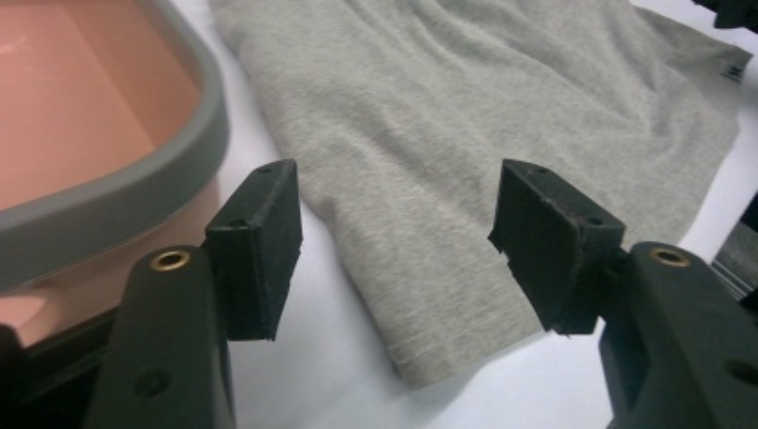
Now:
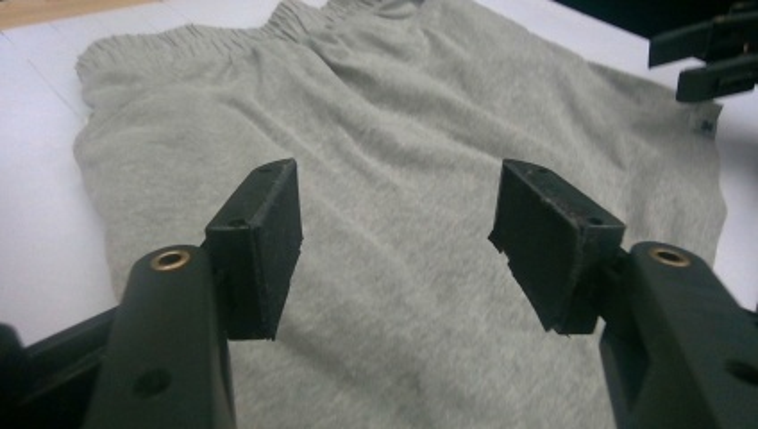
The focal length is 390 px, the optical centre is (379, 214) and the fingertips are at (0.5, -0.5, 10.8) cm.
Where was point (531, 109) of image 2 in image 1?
[578, 32]
